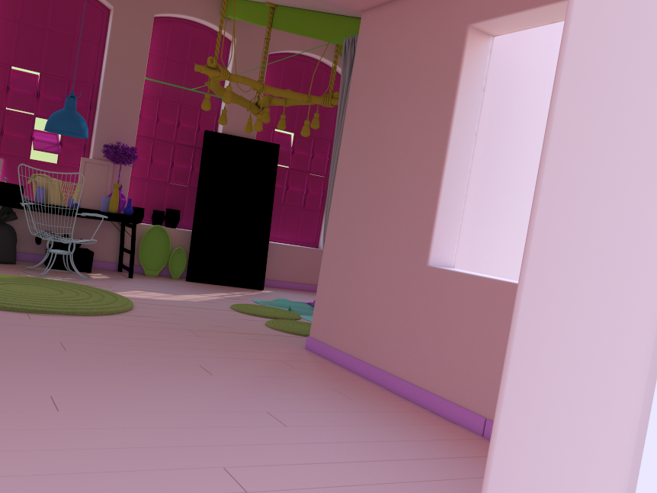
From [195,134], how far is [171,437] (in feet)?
24.5

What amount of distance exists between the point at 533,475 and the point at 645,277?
12.4 inches

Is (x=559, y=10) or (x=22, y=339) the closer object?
(x=559, y=10)

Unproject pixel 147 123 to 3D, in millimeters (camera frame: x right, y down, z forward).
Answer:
(-2586, -1763, 9637)

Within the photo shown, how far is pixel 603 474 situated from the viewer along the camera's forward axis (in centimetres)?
85

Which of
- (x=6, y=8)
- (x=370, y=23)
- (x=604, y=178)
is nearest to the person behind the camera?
(x=604, y=178)

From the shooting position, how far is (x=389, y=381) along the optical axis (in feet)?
15.7

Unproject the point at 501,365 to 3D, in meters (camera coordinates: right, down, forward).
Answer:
(1.01, 0.69, 3.95)

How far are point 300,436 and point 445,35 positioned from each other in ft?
9.74

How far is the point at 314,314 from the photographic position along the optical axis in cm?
584

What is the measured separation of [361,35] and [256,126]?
168 centimetres

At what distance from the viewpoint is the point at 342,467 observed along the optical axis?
308 centimetres

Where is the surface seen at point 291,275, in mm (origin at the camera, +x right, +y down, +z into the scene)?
(-594, 465, 10826)

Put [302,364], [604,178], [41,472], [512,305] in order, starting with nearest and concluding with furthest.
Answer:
[604,178]
[41,472]
[512,305]
[302,364]

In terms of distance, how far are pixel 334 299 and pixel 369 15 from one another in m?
2.39

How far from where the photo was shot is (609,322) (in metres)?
0.87

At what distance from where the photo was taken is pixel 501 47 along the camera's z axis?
15.9 feet

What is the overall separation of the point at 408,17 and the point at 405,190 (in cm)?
136

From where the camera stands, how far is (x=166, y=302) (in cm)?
725

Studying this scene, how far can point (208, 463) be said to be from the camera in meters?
2.85

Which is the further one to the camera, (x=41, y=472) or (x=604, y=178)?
(x=41, y=472)

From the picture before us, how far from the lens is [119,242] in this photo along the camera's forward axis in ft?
30.8

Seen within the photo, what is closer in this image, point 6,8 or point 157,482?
point 157,482
